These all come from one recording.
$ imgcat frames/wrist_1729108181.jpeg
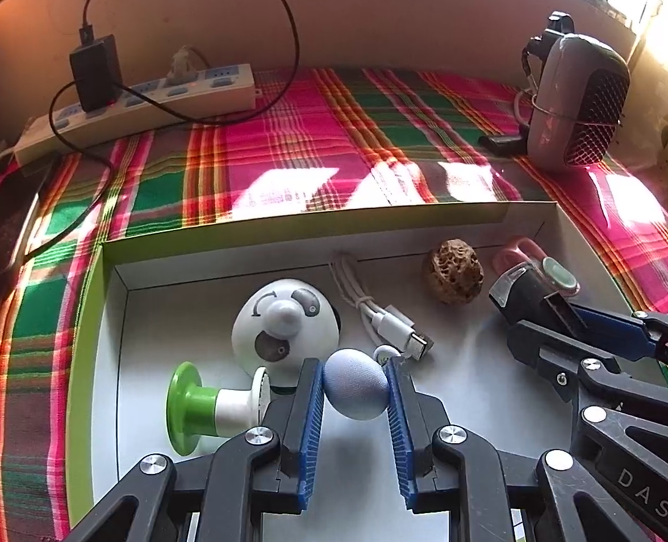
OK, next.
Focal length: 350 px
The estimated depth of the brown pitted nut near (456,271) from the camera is 14.4 cm.
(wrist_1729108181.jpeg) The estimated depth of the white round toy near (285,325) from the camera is 12.6 cm.
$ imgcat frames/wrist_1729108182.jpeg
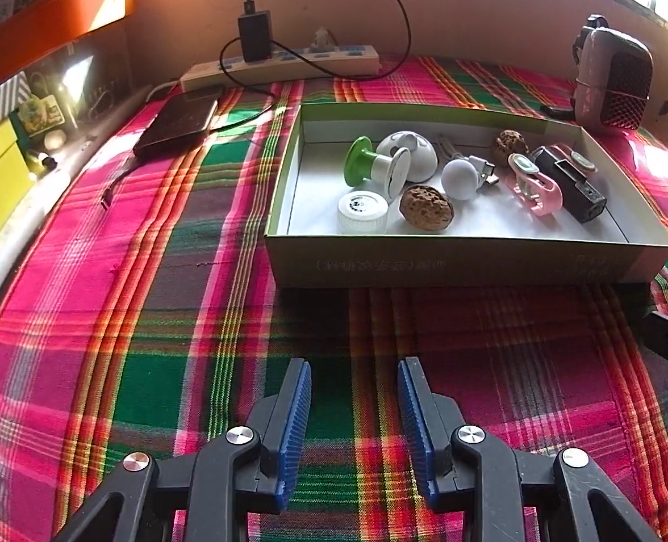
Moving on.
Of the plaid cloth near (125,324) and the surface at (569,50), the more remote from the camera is the surface at (569,50).
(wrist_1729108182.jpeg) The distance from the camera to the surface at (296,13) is 41.9 cm.
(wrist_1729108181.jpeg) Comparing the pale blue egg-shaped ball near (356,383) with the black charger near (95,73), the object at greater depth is the black charger.
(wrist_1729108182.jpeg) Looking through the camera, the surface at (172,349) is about 15.3 cm away.
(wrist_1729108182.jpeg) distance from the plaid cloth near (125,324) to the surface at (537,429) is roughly 20.6 cm
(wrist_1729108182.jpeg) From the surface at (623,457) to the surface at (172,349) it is 21.9 cm.
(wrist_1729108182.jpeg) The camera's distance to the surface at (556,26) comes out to 38.7 cm.
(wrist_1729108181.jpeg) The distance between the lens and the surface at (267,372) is 12.3 cm.
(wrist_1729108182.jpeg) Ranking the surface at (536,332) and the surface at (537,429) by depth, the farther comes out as the surface at (536,332).
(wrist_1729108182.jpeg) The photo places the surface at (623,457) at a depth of 10.0 cm.
